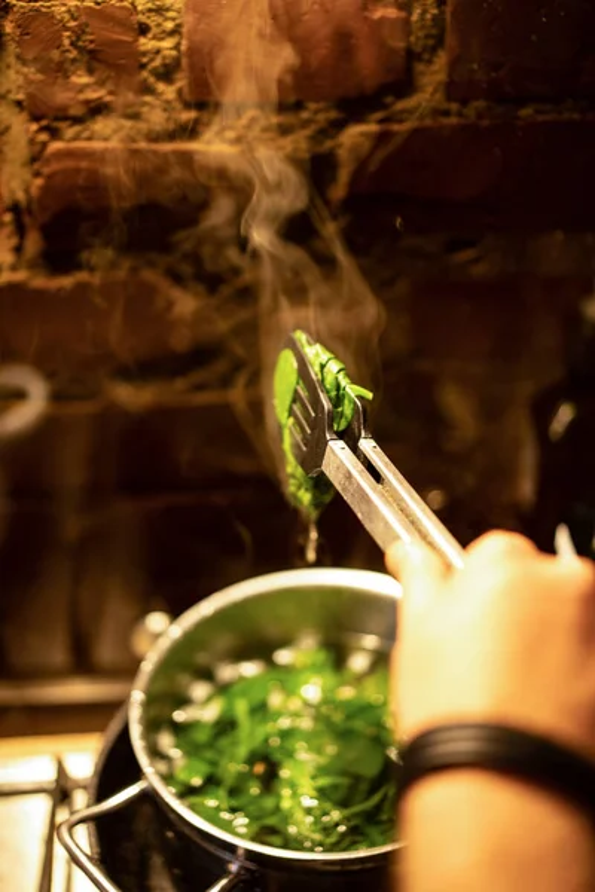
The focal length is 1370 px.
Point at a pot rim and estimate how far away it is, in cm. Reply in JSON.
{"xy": [185, 626], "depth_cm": 85.8}
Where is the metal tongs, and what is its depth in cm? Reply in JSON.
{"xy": [360, 469], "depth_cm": 67.1}
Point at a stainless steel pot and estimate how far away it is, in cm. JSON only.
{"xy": [240, 640], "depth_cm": 90.3}
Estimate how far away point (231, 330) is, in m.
0.918
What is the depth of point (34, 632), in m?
0.989
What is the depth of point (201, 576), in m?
0.996
